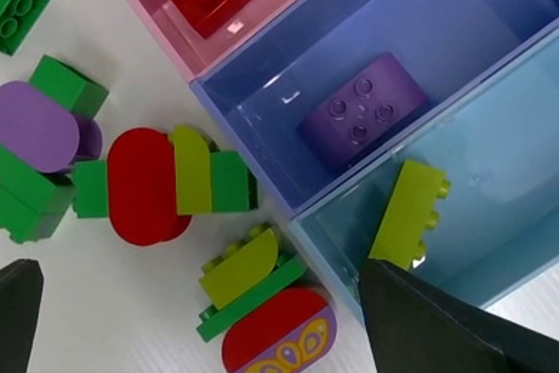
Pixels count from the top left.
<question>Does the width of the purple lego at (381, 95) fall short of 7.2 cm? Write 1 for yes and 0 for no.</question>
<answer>1</answer>
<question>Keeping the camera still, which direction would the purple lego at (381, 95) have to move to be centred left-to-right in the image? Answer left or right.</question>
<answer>left</answer>
